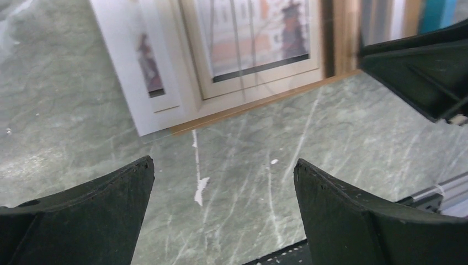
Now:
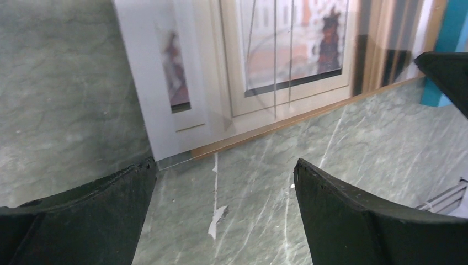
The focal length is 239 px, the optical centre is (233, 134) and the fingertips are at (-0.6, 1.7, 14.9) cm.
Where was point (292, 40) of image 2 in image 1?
[252, 32]
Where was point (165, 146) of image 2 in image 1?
[147, 125]
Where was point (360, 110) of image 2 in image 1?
[338, 91]
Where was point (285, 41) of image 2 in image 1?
[245, 33]
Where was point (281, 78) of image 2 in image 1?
[246, 65]
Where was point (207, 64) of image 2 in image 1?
[175, 57]
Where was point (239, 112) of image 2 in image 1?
[209, 95]
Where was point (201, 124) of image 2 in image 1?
[176, 106]
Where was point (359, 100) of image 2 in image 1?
[334, 81]
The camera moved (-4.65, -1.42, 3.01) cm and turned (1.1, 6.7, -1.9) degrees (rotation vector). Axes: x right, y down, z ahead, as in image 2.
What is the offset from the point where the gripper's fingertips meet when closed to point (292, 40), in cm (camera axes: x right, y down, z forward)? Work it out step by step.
In image 1: (252, 32)
Lens distortion: small
Without the rotation = (252, 32) rotated by (-1.1, -6.7, 1.9) degrees = (227, 38)
Disparity in x = 227 - 292 = -65 px
Pixels from centre = 227 - 233 = -6 px
Depth = (focal length × move right - pixels from centre × move ahead) / disparity = (239 × (-4.65) - (-6) × 3.01) / (-65) = (-1111.35 - (-18.06)) / (-65) = -1093.29 / (-65) = 16.8 cm
Right of the camera = (x - centre x) × depth / focal length = (292 - 233) × 16.8 / 239 = 4.1 cm
Down from the camera = (y - centre y) × depth / focal length = (40 - 134) × 16.8 / 239 = -6.6 cm
From the fingertips = (right, down, depth) - fingertips = (4.1, -6.6, 16.8) - (-0.6, 1.7, 14.9) = (4.7, -8.3, 1.9) cm
Between the fingers? no
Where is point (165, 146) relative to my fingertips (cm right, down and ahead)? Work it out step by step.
In image 1: (147, 125)
Lens distortion: small
Without the rotation = (147, 125) rotated by (-1.1, -6.7, 1.9) degrees = (114, 126)
Disparity in x = 114 - 165 = -51 px
Pixels from centre = 114 - 233 = -119 px
Depth = (focal length × move right - pixels from centre × move ahead) / disparity = (239 × (-4.65) - (-119) × 3.01) / (-51) = (-1111.35 - (-358.19)) / (-51) = -753.16 / (-51) = 14.8 cm
Right of the camera = (x - centre x) × depth / focal length = (165 - 233) × 14.8 / 239 = -4.2 cm
Down from the camera = (y - centre y) × depth / focal length = (146 - 134) × 14.8 / 239 = 0.7 cm
From the fingertips = (right, down, depth) - fingertips = (-4.2, 0.7, 14.8) - (-0.6, 1.7, 14.9) = (-3.6, -1.0, -0.1) cm
Between the fingers? maybe
